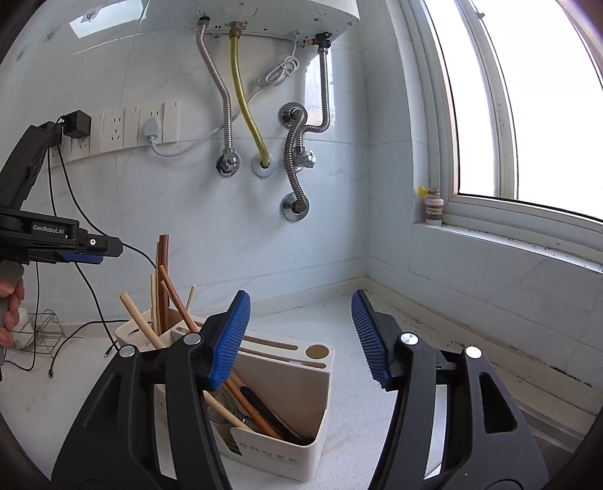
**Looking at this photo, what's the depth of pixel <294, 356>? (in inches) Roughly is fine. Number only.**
7

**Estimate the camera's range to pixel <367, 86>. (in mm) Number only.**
516

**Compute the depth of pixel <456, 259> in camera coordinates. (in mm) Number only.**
377

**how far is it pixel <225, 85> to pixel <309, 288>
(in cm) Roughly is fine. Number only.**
51

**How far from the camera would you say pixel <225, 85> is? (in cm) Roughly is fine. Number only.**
39

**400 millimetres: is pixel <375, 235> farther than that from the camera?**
Yep.

